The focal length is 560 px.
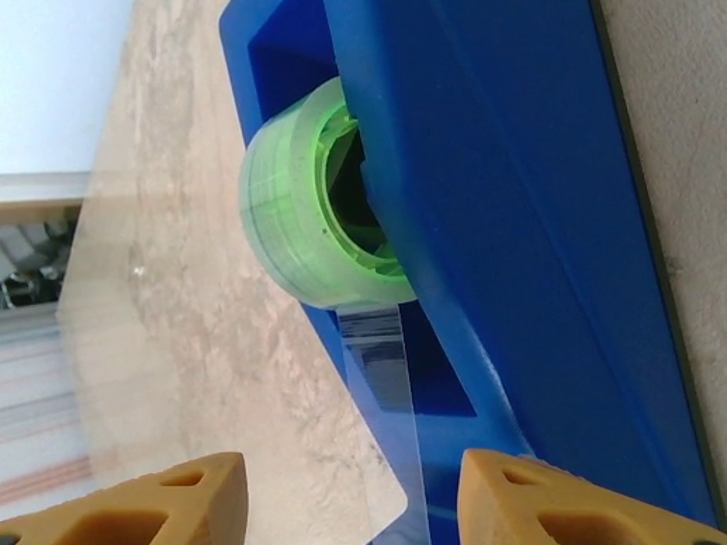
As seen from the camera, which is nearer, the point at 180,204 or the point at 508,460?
the point at 508,460

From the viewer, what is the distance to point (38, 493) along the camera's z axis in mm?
798

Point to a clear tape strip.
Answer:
(391, 392)

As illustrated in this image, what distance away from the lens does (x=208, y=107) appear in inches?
11.93

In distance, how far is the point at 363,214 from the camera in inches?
3.92

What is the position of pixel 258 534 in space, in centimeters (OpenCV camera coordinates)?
(-6.4, 16.0, 33.3)

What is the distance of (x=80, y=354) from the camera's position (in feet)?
2.431

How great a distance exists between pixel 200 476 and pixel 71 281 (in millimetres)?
740

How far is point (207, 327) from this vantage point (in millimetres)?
352

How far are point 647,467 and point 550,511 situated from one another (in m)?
0.049

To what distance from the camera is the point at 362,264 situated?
9.7 centimetres

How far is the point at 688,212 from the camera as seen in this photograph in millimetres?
119

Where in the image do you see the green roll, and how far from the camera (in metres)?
[307, 217], 0.095 metres

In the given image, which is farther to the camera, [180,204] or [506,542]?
[180,204]

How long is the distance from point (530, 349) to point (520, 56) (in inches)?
2.12

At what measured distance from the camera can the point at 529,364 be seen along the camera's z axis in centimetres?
9.6

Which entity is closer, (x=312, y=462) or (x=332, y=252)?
(x=332, y=252)

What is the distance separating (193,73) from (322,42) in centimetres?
22.5

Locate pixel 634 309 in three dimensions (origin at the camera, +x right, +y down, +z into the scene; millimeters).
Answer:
(54, 7, 111)
